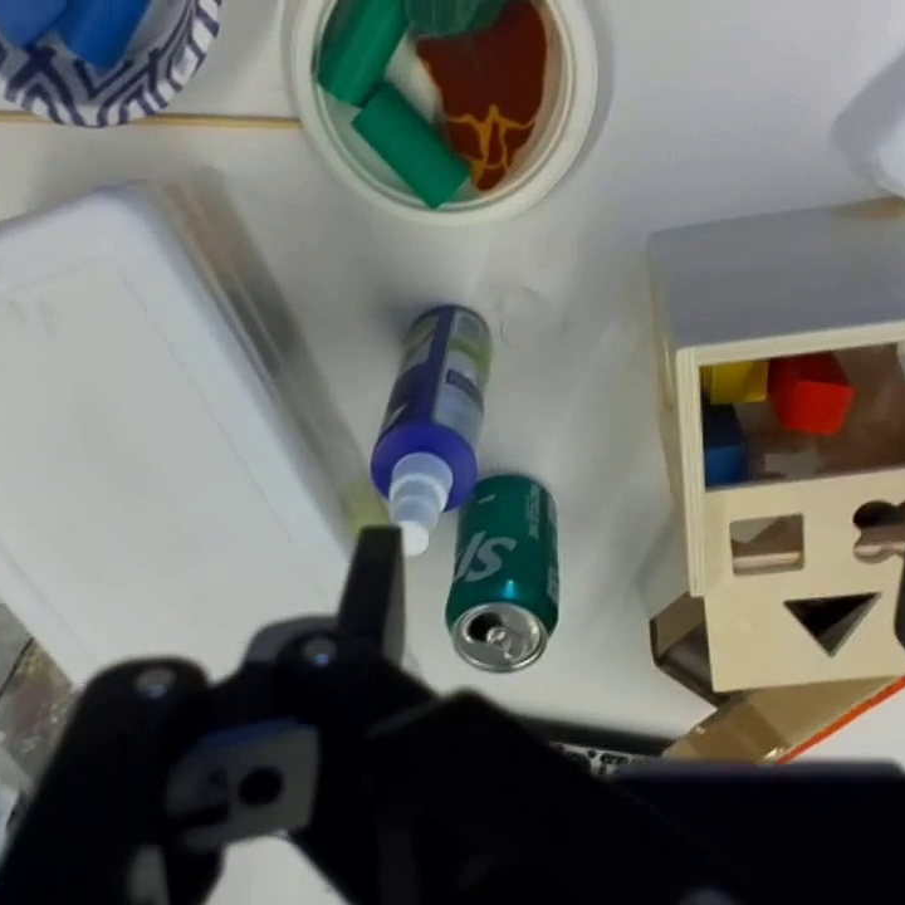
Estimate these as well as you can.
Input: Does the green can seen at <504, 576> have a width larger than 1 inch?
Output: yes
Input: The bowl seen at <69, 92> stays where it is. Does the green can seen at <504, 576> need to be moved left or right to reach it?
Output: left
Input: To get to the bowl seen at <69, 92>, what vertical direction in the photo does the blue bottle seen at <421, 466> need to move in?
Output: up
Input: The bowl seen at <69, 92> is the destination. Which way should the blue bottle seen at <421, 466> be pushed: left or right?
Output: left
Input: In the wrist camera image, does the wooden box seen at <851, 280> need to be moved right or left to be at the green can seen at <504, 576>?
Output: left
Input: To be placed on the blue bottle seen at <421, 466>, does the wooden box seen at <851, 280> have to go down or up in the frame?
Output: down
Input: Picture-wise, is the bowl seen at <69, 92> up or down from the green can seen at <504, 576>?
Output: up
